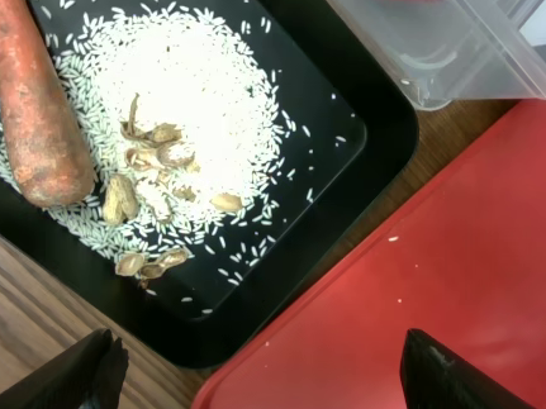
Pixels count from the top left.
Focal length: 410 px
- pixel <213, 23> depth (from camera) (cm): 23
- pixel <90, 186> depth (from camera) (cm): 20
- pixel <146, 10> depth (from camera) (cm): 22
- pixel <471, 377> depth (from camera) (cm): 7
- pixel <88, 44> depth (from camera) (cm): 21
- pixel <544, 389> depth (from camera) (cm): 33
